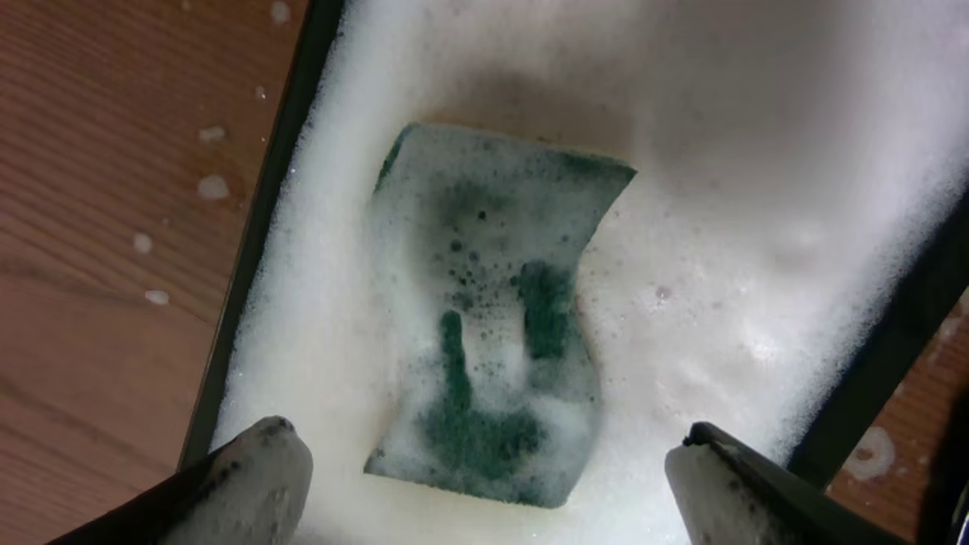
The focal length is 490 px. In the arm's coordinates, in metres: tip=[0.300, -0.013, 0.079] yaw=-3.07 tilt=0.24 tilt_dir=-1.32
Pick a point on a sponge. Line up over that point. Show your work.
Sponge: at (492, 356)
Spot straight below the gripper: (494, 330)
Error right in the picture ≈ -0.001 m
Error up in the picture ≈ -0.010 m
Picture right, in the arm's axes = (cos(yaw), sin(yaw)) = (cos(-3.07), sin(-3.07)) = (-0.997, -0.072)
Picture up, in the arm's axes = (-sin(yaw), cos(yaw)) = (0.072, -0.997)
Move = error right × picture right + error up × picture up = -0.001 × (-0.997, -0.072) + (-0.010) × (0.072, -0.997) = (0.000, 0.010) m
New position = tip + move = (0.300, -0.013) + (0.000, 0.010) = (0.300, -0.003) m
Distance to move = √(0.000² + 0.010²) = 0.010 m
Lined up already (within 0.02 m)? 0.010 < 0.02, so yes
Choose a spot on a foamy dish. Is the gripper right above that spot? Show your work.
Foamy dish: at (271, 212)
Spot straight below the gripper: (494, 330)
Error right in the picture ≈ -0.083 m
Error up in the picture ≈ 0.035 m
Picture right, in the arm's axes = (cos(yaw), sin(yaw)) = (cos(-3.07), sin(-3.07)) = (-0.997, -0.072)
Picture up, in the arm's axes = (-sin(yaw), cos(yaw)) = (0.072, -0.997)
Move = error right × picture right + error up × picture up = -0.083 × (-0.997, -0.072) + 0.035 × (0.072, -0.997) = (0.085, -0.029) m
New position = tip + move = (0.300, -0.013) + (0.085, -0.029) = (0.385, -0.042) m
Distance to move = √(0.085² + (-0.029)²) = 0.090 m
Lined up (within 0.02 m)? 0.090 ≥ 0.02, so no
